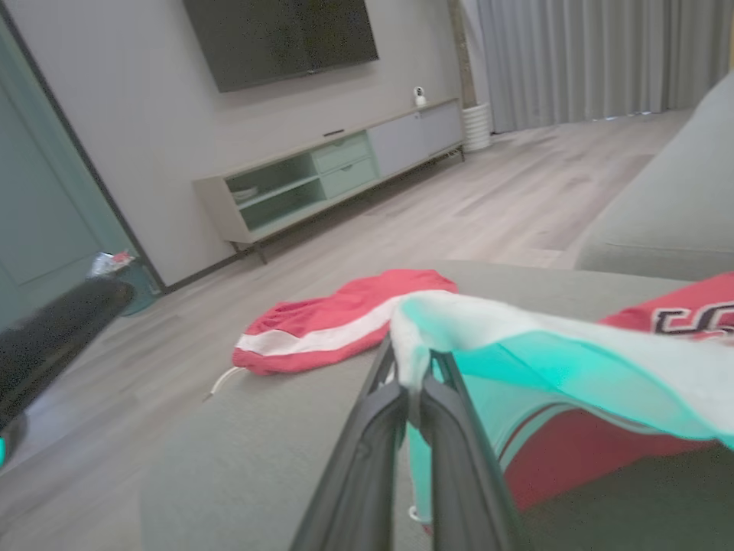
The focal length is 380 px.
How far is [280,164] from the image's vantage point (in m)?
2.268

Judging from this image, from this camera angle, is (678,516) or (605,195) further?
(605,195)

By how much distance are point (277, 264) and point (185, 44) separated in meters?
1.248

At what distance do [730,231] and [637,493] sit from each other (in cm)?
44.4

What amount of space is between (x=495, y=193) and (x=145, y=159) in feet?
6.134

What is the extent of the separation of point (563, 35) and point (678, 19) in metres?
0.862

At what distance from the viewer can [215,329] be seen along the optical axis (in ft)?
5.272

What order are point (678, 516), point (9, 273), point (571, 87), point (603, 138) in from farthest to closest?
point (571, 87)
point (603, 138)
point (9, 273)
point (678, 516)

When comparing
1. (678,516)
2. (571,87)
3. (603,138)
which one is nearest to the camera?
(678,516)

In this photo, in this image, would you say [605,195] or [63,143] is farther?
[63,143]

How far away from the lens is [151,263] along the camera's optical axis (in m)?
2.183

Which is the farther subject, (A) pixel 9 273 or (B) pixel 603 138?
(B) pixel 603 138

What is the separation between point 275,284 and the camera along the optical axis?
1.857m

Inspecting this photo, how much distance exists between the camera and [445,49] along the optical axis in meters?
3.362

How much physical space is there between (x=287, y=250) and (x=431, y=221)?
87.2 centimetres

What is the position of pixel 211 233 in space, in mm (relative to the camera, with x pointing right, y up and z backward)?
(-907, 244, -2352)

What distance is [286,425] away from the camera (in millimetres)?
348

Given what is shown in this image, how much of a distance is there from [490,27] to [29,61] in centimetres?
350.8

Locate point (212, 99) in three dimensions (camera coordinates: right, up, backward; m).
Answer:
(-0.858, 0.978, -2.277)

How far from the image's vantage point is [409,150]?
2.753m

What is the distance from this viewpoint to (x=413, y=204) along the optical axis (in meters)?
2.407

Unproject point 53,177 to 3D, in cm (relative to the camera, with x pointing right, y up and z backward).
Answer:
(-150.7, 46.7, -198.4)

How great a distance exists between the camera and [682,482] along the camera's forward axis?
181 mm
